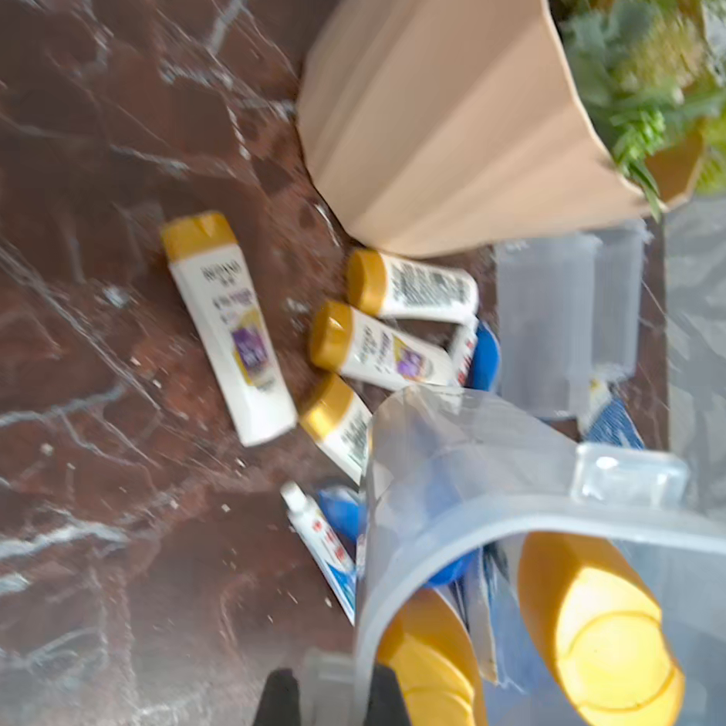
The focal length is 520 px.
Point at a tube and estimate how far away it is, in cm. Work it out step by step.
Position in the image: (210, 271)
Edges: (201, 337), (262, 315)
Span in the image = sqrt((262 - 201)**2 + (337 - 315)**2) = 65 px
Physical span ~ 3.5 cm
Distance = focal length * physical span / span in the image = 520 * 3.5 / 65 = 28.0 cm
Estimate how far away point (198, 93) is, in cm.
30.6
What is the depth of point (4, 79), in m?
0.24
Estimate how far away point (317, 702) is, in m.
0.08
